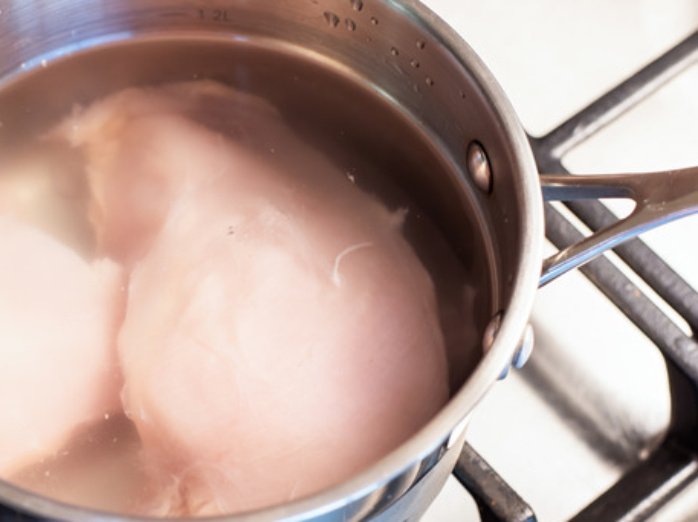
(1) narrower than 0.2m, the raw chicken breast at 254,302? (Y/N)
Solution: Y
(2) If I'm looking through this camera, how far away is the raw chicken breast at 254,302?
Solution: 52.1cm or so.
